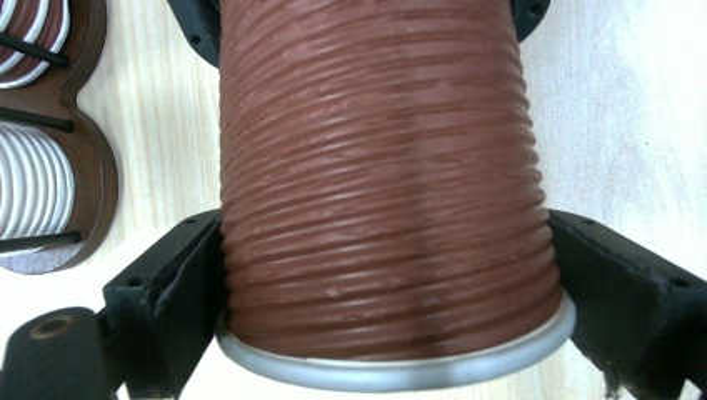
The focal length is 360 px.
the surface at (250, 127) z-depth = 2.8 inches
ribbed brown paper cup pixel = (387, 192)
